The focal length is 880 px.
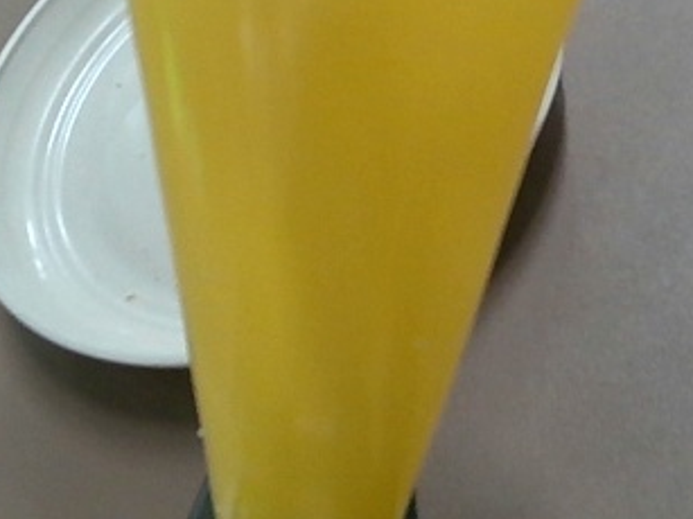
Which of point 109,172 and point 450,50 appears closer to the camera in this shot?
point 450,50

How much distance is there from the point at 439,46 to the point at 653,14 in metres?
0.211

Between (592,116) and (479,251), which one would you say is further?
(592,116)

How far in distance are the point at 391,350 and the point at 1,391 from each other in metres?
0.211

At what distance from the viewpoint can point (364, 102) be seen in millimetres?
75

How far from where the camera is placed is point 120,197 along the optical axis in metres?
0.282

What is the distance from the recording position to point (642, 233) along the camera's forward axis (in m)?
0.228

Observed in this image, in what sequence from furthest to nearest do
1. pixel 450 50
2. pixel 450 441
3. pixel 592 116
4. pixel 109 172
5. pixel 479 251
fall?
1. pixel 109 172
2. pixel 592 116
3. pixel 450 441
4. pixel 479 251
5. pixel 450 50

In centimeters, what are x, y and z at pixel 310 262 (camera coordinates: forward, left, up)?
(8.4, 0.3, 0.0)

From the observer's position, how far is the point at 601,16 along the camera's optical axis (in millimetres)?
264

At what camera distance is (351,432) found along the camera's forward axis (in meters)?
0.100

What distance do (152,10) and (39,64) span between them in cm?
25.9

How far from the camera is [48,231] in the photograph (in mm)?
276

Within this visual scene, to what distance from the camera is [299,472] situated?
0.103m

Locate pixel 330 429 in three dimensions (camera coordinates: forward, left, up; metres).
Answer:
(0.099, 0.002, -0.019)

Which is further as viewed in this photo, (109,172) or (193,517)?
(109,172)

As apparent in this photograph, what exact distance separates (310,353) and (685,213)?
0.165 metres

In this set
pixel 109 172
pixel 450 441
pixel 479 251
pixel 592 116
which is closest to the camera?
pixel 479 251

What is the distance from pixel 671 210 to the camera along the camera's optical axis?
8.97 inches

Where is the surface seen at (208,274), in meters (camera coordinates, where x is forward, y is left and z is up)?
(0.087, 0.013, -0.001)

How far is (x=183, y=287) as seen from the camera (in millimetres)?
91

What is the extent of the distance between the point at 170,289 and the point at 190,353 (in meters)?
0.160

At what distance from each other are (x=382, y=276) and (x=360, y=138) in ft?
0.054
